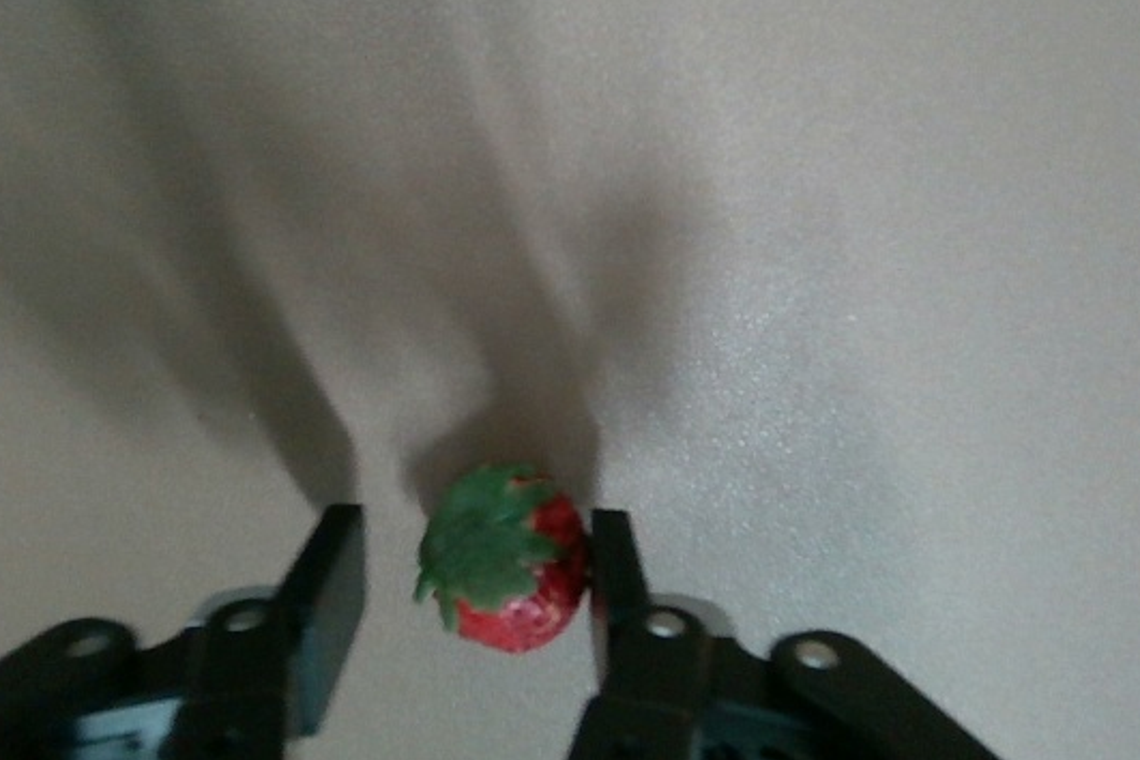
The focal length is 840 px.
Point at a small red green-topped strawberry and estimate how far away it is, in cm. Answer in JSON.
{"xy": [503, 550], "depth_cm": 14.1}
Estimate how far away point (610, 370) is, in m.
0.16
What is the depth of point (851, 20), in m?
0.14
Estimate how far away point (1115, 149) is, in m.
0.14
